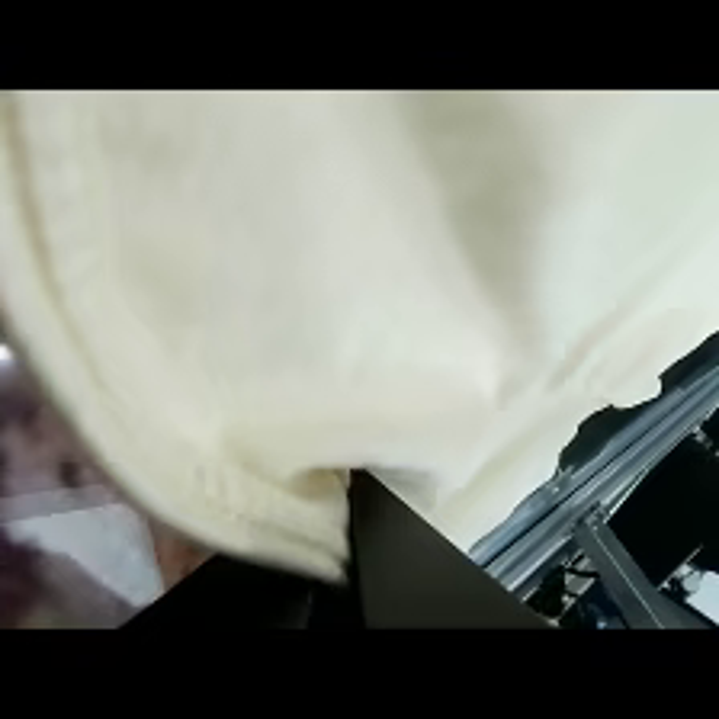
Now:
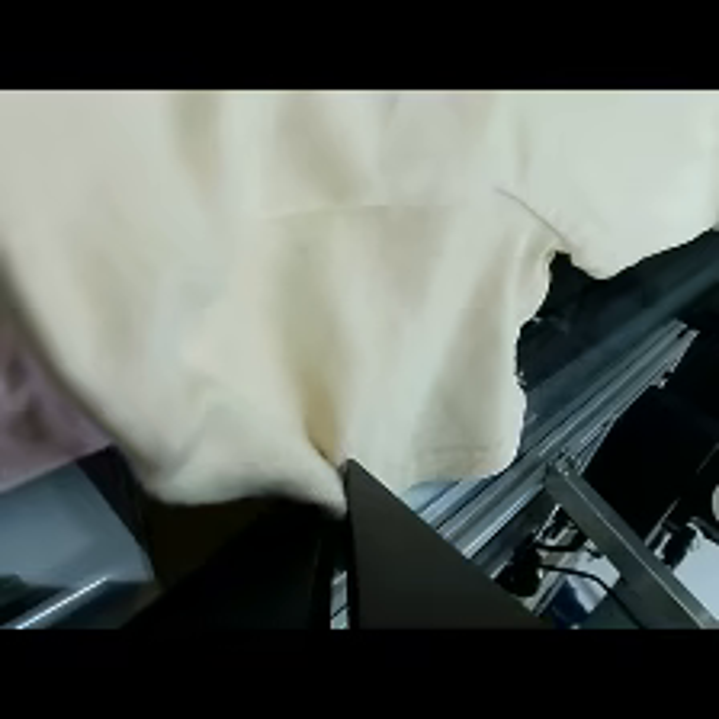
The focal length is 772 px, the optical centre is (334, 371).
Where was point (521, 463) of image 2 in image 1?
[553, 516]
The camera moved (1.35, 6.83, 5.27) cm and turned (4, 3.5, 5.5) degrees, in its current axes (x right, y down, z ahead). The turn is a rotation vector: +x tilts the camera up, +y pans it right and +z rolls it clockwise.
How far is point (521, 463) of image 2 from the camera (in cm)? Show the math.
In image 1: (553, 516)
Lens distortion: small
Without the rotation = (553, 516) rotated by (-4, -3.5, -5.5) degrees = (521, 550)
Parallax in y = 550 − 463 = 87 px
Pixels from centre = 550 − 371 = 179 px
Depth = (focal length × move down − pixels from centre × move ahead) ÷ parallax = (772 × 6.83 − 179 × 5.27) ÷ 87 = (5272.76 − 943.33) ÷ 87 = 4329.43 ÷ 87 = 49.8 cm
